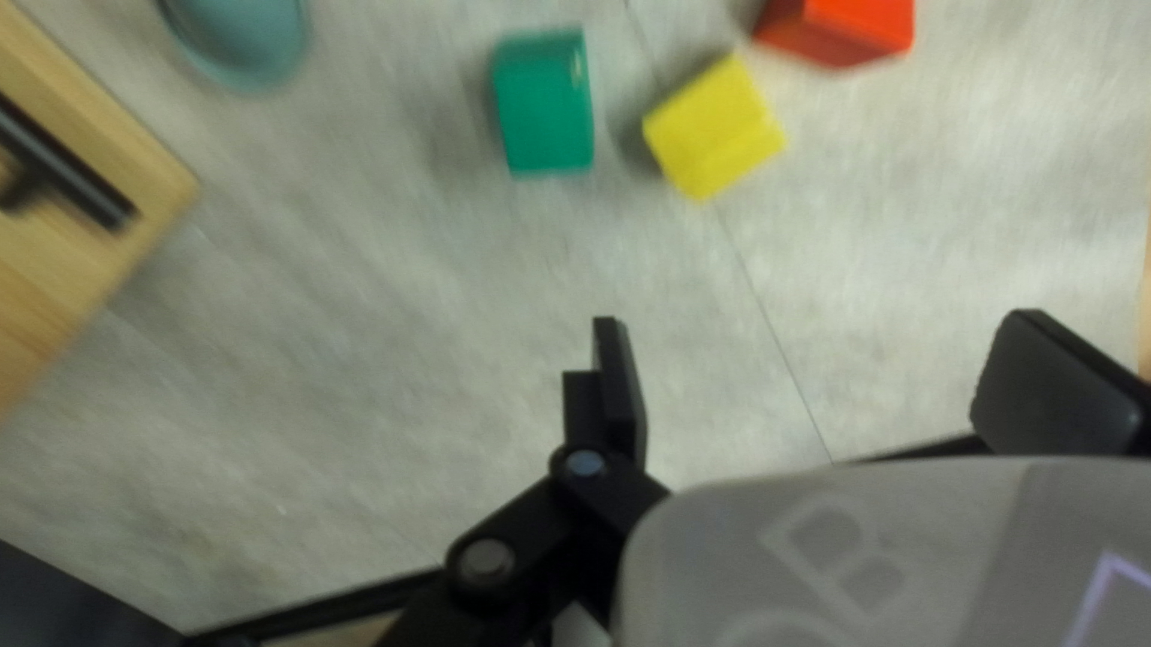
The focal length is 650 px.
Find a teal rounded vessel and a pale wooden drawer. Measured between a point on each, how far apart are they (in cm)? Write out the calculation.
Teal rounded vessel: pixel (246, 42), depth ≈ 23.5 cm
Pale wooden drawer: pixel (60, 257), depth ≈ 21.9 cm
Gap across the image ≈ 9.7 cm
Depth gap = 23.5 − 21.9 = 1.6 cm
Straight-line distance = √(gap across the image² + depth gap²) = √(9.7² + 1.6²) = 9.8 cm
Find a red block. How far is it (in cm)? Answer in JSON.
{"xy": [839, 30], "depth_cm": 20.1}
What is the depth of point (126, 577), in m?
0.543
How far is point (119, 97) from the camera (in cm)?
26.5
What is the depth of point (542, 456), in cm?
41.0
